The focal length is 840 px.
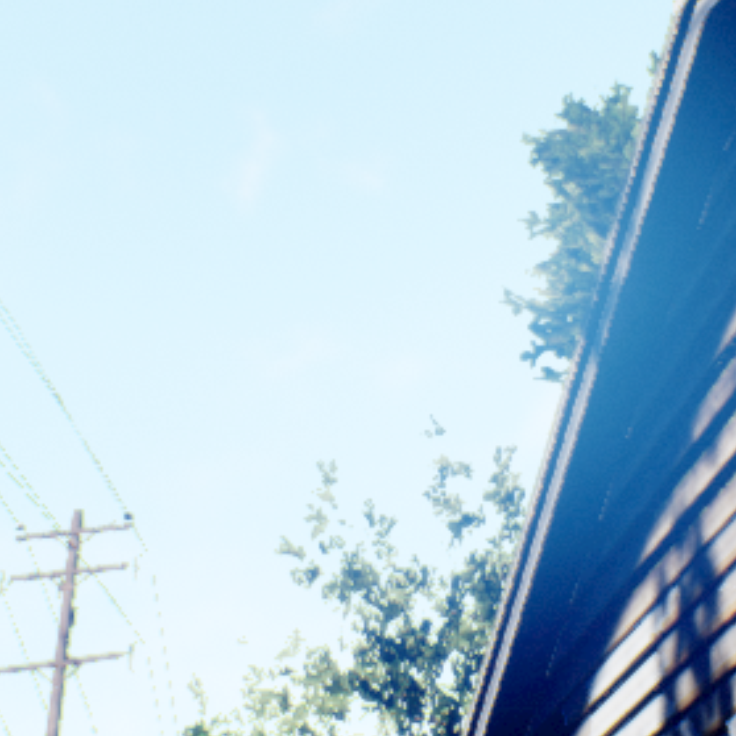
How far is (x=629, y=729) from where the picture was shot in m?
6.14

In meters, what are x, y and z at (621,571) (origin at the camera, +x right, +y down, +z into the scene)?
(1.96, 1.55, 6.34)

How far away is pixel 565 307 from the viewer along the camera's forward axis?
1614 cm

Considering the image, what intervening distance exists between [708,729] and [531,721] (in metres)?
2.70

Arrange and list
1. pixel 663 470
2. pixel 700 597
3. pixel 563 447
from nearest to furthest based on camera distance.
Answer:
pixel 700 597 < pixel 663 470 < pixel 563 447

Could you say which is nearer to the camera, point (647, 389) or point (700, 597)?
point (700, 597)

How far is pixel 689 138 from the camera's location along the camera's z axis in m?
5.26

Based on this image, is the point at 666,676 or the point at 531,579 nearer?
the point at 666,676

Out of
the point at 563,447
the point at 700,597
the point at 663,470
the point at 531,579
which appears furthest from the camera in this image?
the point at 531,579

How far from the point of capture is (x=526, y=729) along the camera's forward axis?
7.78 meters

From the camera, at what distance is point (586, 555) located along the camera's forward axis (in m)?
6.85

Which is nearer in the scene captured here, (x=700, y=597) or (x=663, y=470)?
(x=700, y=597)

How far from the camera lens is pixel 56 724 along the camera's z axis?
14208 millimetres

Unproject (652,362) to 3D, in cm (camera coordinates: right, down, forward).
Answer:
(212, -4, 604)

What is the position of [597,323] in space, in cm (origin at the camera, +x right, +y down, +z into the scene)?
(164, -32, 580)

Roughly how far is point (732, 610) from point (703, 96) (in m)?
3.22

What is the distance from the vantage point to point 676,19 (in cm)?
490

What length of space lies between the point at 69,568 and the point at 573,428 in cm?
1252

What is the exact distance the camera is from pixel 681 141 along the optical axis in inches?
207

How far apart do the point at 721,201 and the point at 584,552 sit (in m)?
3.06

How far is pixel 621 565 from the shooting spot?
6339 millimetres

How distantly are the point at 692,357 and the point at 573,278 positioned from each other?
10970 mm

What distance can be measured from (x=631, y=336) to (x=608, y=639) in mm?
2408
